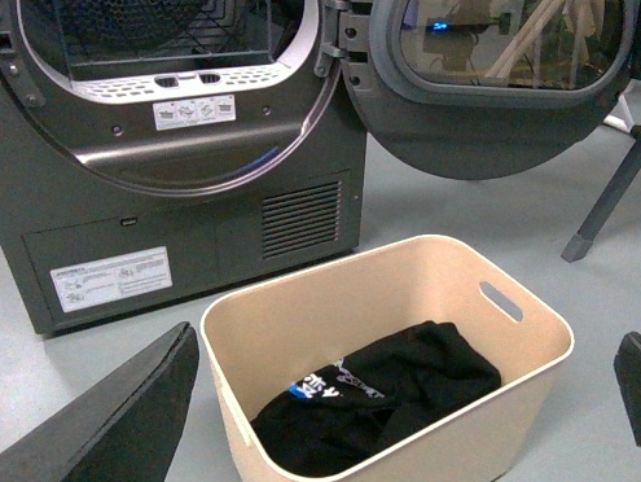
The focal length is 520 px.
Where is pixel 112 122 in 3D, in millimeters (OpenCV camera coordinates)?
(-312, -178, 798)

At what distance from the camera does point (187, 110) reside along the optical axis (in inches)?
32.85

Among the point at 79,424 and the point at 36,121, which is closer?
the point at 79,424

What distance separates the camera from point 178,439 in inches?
3.70

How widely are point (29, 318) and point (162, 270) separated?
24.4cm

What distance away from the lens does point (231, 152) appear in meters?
0.874

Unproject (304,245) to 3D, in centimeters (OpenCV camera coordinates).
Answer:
(-2.9, 0.9, 101.9)

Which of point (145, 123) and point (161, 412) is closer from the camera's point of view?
point (161, 412)

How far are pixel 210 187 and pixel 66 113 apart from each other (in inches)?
9.20

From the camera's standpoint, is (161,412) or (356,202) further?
(356,202)

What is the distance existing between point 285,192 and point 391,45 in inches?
12.28

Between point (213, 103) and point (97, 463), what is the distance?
0.826 m

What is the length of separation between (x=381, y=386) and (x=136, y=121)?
54.0 centimetres

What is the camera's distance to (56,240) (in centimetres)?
82.7

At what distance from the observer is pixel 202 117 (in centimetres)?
84.5

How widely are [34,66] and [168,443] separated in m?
0.779

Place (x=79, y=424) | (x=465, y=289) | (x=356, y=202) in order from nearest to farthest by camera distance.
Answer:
(x=79, y=424), (x=465, y=289), (x=356, y=202)

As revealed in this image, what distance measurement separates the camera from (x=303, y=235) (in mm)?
1008

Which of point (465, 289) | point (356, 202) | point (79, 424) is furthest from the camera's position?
point (356, 202)

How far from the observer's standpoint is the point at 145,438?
0.083 meters

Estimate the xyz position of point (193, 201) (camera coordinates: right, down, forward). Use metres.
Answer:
(-0.210, -0.065, 0.878)

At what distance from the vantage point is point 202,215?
90.6 centimetres

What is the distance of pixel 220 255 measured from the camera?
95.4 cm
